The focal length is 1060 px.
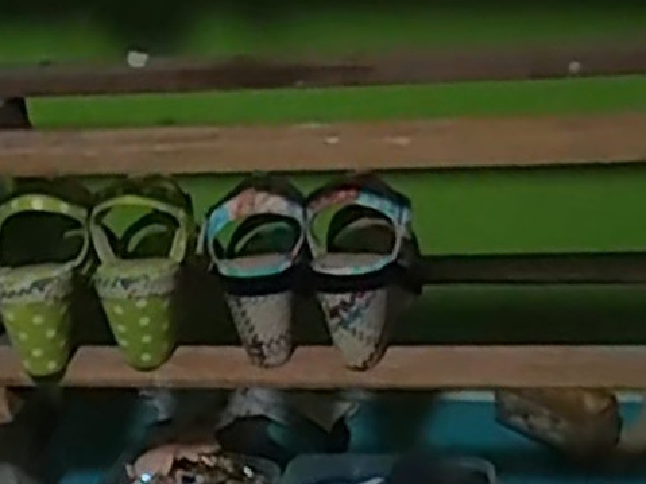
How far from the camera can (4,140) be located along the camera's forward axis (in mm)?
805

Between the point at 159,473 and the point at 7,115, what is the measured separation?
1.212 feet

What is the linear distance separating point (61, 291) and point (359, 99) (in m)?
0.295

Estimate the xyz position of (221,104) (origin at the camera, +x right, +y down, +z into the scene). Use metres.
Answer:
(-0.089, -0.121, 0.927)

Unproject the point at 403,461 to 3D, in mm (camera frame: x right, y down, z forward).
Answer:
(74, 201, 979)

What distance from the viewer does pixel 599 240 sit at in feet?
3.571

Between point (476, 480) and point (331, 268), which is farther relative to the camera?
point (476, 480)

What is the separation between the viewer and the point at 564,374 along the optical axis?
0.824 m

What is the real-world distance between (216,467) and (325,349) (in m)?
0.234

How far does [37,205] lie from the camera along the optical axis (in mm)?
826

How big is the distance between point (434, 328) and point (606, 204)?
0.206 meters

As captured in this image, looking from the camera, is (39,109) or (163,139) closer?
(163,139)

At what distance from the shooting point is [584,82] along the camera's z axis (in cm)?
86.9

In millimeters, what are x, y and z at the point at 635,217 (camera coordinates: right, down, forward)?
(313, -24, 1060)

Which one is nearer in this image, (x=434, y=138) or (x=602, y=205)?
(x=434, y=138)

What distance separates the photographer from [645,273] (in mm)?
972

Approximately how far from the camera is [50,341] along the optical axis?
0.844 m

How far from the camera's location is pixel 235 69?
90.5cm

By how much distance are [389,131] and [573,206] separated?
353 mm

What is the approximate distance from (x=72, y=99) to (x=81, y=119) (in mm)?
21

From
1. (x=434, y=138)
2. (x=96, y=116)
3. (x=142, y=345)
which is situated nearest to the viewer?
(x=434, y=138)

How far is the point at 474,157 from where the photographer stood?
75.6cm

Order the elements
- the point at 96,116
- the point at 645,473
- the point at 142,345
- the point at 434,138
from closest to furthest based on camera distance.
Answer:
the point at 434,138
the point at 142,345
the point at 96,116
the point at 645,473
